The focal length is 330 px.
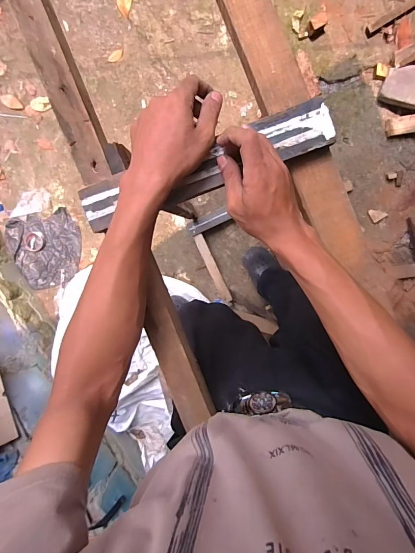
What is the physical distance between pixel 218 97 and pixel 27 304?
4.671 feet

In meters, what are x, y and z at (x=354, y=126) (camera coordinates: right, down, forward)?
(0.574, -0.586, 1.199)

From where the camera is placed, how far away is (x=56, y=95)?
0.413 metres

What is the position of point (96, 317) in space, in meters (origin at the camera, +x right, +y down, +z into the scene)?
(-0.111, 0.040, 0.341)

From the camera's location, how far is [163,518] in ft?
0.845

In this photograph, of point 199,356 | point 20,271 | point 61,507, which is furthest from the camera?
point 20,271

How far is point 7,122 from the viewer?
1.423 metres

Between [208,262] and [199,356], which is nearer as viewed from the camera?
[199,356]

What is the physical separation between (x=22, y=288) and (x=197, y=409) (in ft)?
4.368

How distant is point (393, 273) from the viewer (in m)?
1.314

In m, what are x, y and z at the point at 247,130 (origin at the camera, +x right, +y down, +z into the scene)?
(0.041, -0.144, 0.311)

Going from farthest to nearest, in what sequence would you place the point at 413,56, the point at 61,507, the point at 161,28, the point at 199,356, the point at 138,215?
the point at 161,28 → the point at 413,56 → the point at 199,356 → the point at 138,215 → the point at 61,507

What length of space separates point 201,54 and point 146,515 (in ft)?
4.675

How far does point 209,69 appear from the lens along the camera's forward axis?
124.2cm

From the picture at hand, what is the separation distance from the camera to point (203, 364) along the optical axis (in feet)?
2.041

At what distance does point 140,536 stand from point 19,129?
160.7cm

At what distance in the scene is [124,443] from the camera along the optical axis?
157.0 cm

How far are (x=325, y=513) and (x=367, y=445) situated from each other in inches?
3.76

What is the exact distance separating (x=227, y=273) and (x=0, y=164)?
1081 millimetres

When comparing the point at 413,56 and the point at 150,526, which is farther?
the point at 413,56

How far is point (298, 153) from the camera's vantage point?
0.374 m

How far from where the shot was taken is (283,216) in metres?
0.344

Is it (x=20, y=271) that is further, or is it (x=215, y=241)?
(x=20, y=271)
